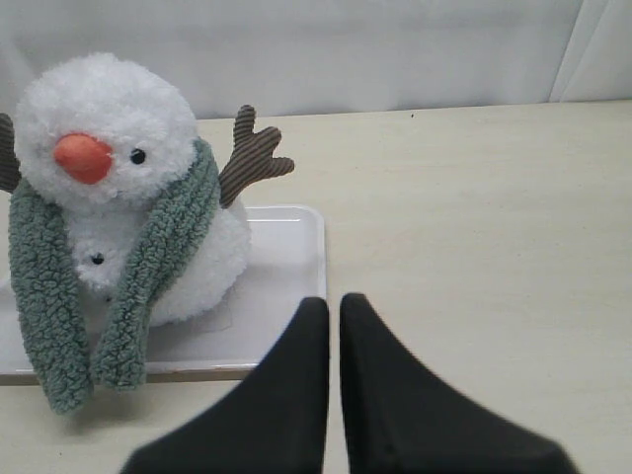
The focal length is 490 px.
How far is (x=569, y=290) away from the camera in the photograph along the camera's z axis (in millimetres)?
390

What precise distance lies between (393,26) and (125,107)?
0.465 meters

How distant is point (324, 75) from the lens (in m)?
0.683

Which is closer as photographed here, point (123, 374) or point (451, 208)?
point (123, 374)

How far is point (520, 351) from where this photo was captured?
34.0 centimetres

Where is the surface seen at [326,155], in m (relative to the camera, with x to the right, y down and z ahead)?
(0.014, -0.077, 0.597)

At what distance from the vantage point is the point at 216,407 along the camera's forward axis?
2.71 inches

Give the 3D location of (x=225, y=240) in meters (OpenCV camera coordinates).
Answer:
(-0.061, 0.016, 0.333)

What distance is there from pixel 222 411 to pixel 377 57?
659 mm

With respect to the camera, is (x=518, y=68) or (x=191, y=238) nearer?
(x=191, y=238)

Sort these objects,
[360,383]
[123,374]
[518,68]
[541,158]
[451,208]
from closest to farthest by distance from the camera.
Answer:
[360,383]
[123,374]
[451,208]
[541,158]
[518,68]

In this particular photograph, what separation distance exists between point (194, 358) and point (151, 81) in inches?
7.30

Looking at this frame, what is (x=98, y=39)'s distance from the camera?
0.637 m

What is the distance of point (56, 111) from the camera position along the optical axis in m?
0.266

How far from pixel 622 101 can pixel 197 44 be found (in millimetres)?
613

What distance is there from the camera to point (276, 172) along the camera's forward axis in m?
0.350

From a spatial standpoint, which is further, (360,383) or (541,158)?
(541,158)

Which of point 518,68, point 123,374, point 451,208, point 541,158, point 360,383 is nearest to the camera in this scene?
point 360,383

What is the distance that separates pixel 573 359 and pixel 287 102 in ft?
1.650

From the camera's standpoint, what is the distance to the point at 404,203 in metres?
0.502

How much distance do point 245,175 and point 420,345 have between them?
17.2cm

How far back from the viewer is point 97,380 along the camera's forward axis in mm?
287

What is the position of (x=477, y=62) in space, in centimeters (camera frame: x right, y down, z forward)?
(22.5, -21.5, 68.0)
